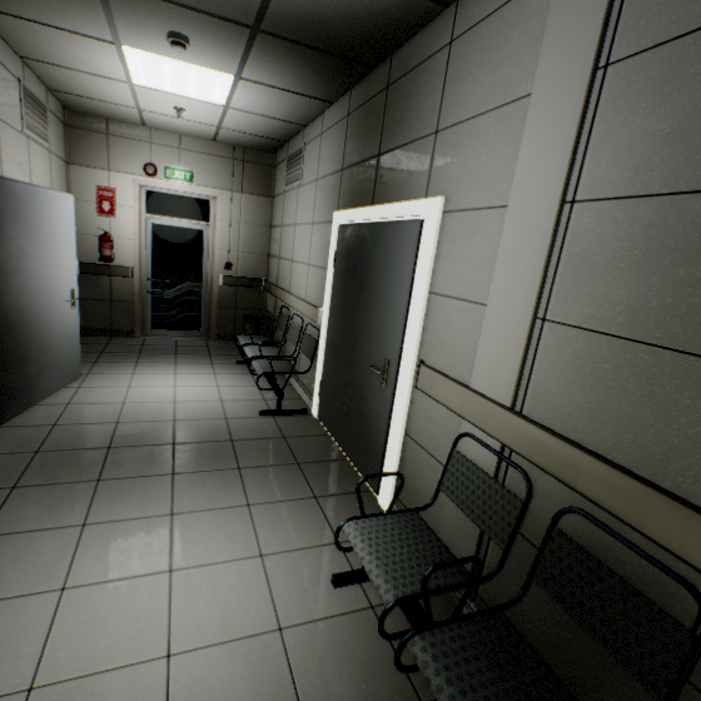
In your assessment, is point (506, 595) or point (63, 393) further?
point (63, 393)

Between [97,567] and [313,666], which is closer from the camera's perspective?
[313,666]

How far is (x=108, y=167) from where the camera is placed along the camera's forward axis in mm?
6039

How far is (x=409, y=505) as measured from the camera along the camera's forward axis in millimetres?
2721

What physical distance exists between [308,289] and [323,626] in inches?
144

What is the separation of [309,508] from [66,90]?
18.5 feet

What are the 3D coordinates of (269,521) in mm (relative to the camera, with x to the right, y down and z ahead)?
(-549, 1156, 2668)

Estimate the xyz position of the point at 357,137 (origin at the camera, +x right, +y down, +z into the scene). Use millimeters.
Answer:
(56, -1939, 3689)

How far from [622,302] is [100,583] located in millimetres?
2718

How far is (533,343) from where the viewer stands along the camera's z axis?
1.83 metres

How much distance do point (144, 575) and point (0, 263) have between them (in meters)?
2.81

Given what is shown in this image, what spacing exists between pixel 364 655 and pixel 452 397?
133cm

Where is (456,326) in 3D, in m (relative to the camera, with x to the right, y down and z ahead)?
(0.61, -0.14, 2.33)

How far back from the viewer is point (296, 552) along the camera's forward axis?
95.4 inches

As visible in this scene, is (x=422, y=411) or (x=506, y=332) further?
(x=422, y=411)

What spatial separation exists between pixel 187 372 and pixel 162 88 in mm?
3311

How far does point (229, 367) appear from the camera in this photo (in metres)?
5.83

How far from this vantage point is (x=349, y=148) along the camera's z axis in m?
3.84

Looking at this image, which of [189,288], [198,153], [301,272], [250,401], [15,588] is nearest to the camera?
[15,588]

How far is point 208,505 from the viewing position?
2.74 meters

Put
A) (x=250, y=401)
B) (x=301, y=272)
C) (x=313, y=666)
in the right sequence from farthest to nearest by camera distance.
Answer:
(x=301, y=272) → (x=250, y=401) → (x=313, y=666)

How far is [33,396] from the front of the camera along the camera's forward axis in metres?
3.74

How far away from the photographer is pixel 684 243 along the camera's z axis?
4.31ft
